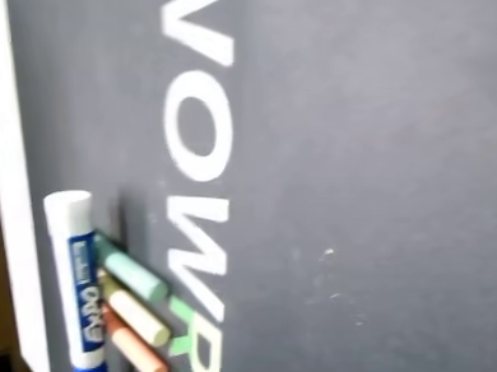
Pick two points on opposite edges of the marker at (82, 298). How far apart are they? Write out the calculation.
True size ~ 1.8 cm
Endpoints: (62, 301), (100, 297)
Apparent size = sqrt((100 - 62)**2 + (301 - 297)**2) = 38 px
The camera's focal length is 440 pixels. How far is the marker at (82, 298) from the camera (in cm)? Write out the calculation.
Depth = focal length * true size / apparent size = 440 * 1.8 / 38 = 20.8 cm
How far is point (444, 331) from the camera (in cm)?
10.9
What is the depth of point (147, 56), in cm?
17.3
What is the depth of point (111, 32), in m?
0.19
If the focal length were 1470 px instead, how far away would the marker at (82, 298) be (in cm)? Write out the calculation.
Depth = focal length * true size / apparent size = 1470 * 1.8 / 38 = 69.6 cm
